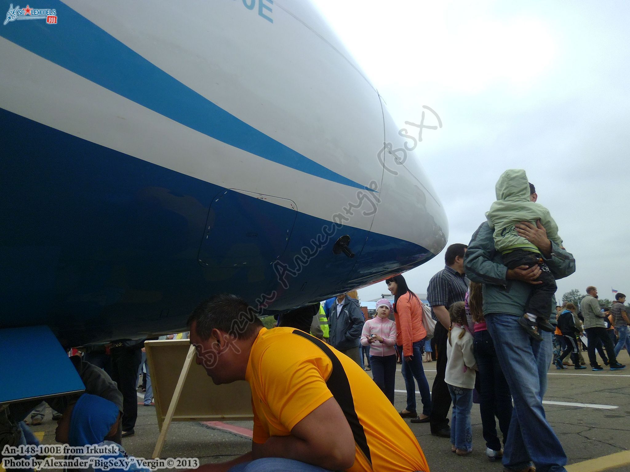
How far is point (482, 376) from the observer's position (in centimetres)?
339

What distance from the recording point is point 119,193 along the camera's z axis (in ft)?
5.41

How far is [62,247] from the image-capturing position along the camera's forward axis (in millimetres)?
1620

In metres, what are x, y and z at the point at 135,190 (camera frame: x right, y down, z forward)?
(-0.65, -0.17, 1.68)

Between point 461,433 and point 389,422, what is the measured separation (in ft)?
7.13

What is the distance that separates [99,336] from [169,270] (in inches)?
23.9

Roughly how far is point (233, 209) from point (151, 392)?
7.35 metres

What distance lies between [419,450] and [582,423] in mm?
3493

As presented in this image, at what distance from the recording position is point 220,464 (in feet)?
5.75

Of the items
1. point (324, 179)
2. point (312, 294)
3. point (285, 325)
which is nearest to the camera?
point (324, 179)

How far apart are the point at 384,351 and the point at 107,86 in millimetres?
4309

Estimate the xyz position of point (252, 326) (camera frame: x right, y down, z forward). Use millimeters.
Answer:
(-238, 343, 1771)

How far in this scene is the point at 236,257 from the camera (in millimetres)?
2127

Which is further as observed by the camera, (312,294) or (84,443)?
(312,294)

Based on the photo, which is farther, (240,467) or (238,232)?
(238,232)

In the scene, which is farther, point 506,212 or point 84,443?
point 506,212

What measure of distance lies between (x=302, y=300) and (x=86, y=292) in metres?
1.26

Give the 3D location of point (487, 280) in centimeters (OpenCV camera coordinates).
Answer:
(101, 26, 273)

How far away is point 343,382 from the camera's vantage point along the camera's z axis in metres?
1.57

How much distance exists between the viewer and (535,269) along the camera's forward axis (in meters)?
2.58

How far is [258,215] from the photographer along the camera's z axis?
81.6 inches

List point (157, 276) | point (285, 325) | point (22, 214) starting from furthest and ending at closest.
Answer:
point (285, 325) > point (157, 276) > point (22, 214)

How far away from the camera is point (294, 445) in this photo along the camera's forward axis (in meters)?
1.45
